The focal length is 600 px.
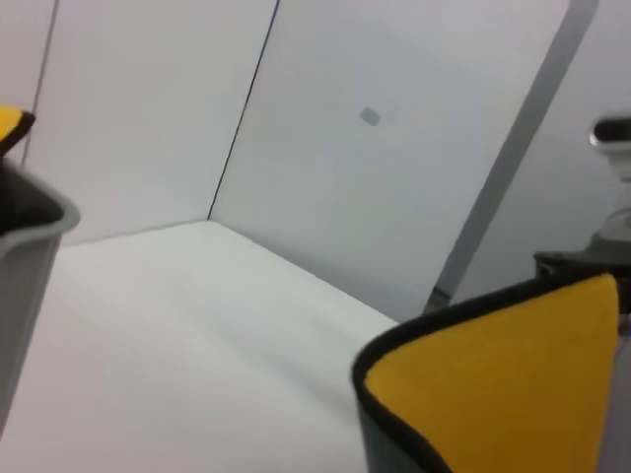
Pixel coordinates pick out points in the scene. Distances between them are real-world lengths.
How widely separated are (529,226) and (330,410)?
2.936 ft

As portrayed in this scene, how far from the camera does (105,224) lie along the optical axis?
0.773m

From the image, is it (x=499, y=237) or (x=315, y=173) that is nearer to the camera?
(x=315, y=173)

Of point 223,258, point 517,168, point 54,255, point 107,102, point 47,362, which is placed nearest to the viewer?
point 54,255

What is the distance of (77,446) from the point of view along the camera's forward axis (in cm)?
42.1

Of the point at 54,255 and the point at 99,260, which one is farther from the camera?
the point at 99,260

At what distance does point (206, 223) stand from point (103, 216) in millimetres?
227

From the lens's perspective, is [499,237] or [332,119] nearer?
[332,119]

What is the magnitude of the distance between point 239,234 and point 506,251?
664 millimetres

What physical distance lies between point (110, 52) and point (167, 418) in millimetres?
401

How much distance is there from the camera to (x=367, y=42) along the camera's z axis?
867 mm

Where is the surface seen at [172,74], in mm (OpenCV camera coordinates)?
(-172, -208, 755)

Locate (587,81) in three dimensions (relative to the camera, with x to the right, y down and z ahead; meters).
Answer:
(0.567, -0.325, 1.240)

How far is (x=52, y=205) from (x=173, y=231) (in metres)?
0.492

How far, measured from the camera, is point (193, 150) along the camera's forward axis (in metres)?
0.859

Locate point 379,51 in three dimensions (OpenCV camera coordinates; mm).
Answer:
(99, -271, 867)

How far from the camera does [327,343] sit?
2.393 ft

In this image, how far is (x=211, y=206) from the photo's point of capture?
97.2 centimetres

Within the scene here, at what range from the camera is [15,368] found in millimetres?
371

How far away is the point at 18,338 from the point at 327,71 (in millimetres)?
645

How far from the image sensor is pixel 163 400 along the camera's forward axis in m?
0.504

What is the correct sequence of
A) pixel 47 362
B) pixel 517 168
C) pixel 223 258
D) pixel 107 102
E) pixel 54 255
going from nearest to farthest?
pixel 54 255
pixel 47 362
pixel 107 102
pixel 223 258
pixel 517 168

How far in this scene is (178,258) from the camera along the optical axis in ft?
2.629
